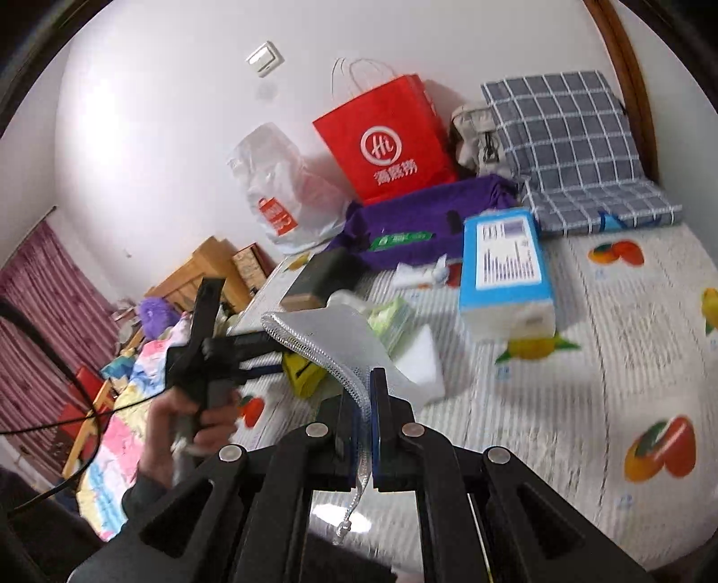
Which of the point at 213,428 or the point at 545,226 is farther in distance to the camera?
the point at 545,226

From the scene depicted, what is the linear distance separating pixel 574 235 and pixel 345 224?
17.76 inches

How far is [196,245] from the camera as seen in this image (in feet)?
3.758

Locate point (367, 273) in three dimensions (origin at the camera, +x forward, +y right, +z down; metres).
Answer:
(0.468, 0.004, -0.053)

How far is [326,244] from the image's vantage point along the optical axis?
65.7 cm

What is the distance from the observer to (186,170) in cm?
82.9

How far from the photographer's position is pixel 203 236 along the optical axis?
1.084m

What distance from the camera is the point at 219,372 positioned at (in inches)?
9.83

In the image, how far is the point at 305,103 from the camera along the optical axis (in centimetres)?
56.1

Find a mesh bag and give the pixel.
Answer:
[332, 337]

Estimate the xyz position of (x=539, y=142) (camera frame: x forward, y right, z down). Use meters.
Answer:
(0.325, 0.283, -0.263)

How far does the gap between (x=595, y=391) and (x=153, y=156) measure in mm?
1473

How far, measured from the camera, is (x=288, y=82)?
52.3 centimetres

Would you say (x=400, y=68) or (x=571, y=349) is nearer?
(x=571, y=349)

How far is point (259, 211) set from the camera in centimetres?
62.6

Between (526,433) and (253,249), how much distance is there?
1.055 metres

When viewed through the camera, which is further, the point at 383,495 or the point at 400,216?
the point at 400,216

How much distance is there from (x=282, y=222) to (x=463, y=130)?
447 mm
